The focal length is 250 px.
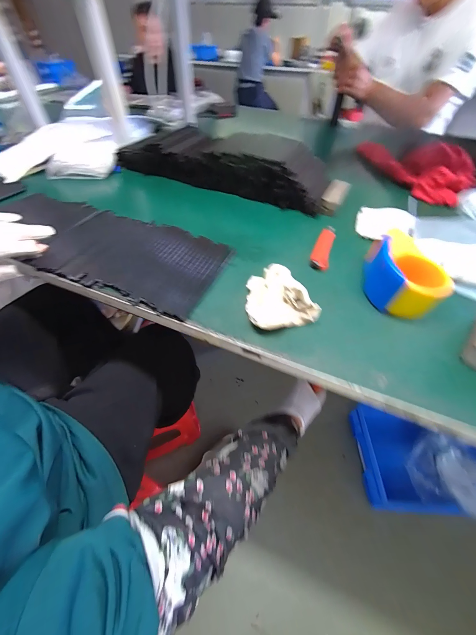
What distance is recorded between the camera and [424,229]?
0.524 meters

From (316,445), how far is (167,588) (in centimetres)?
97.0

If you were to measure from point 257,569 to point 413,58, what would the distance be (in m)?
2.085

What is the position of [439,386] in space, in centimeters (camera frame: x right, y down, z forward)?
(22.1, 7.6, 27.3)

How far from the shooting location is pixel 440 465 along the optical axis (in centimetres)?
79.4

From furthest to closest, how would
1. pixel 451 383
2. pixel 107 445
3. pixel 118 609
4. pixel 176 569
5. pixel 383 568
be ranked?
pixel 383 568 → pixel 107 445 → pixel 451 383 → pixel 176 569 → pixel 118 609

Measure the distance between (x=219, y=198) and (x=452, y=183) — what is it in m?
0.529

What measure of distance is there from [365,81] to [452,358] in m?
1.114

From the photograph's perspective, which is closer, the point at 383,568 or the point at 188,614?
the point at 188,614

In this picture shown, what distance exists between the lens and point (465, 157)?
1.978 ft

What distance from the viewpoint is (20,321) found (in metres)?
0.460

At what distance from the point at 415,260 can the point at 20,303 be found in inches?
26.73

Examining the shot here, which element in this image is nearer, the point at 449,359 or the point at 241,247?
the point at 449,359

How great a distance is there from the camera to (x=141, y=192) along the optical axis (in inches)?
25.29

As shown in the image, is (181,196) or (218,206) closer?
(218,206)

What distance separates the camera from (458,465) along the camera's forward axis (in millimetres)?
755

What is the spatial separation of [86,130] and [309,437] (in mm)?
1303

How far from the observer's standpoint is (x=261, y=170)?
0.506 meters

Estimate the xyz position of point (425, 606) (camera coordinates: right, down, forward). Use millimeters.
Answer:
(710, 1089, 938)

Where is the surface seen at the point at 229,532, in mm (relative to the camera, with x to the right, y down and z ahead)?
(-8, 206, 238)

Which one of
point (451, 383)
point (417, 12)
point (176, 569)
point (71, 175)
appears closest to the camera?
point (176, 569)

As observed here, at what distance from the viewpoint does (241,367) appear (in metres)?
1.109

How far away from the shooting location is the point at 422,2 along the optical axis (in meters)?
0.909
